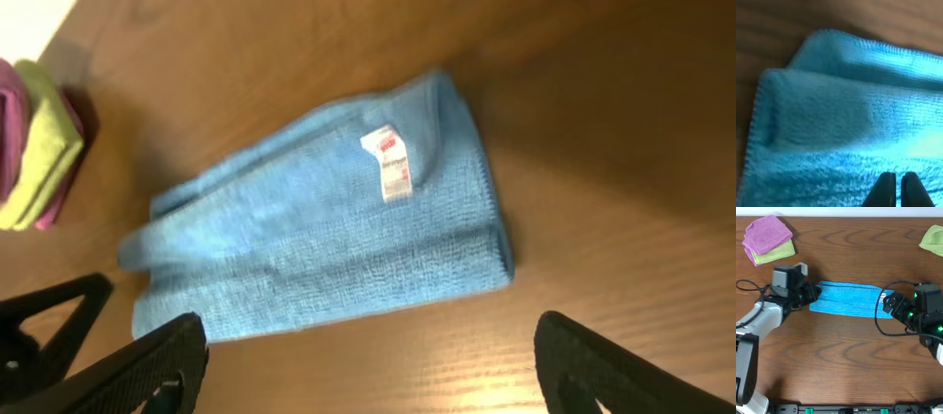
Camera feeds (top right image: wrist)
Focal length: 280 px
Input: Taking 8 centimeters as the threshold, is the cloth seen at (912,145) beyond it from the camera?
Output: yes
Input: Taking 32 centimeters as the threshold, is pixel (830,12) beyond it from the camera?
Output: no
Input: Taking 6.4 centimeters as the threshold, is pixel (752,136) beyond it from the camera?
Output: yes
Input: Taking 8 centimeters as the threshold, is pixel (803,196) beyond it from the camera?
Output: yes
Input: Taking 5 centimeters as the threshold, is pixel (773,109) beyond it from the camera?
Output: yes
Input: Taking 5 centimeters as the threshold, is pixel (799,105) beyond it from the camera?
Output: yes
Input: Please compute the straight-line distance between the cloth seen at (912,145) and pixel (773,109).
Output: 7.4 centimeters
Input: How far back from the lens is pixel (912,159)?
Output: 16.5 centimeters
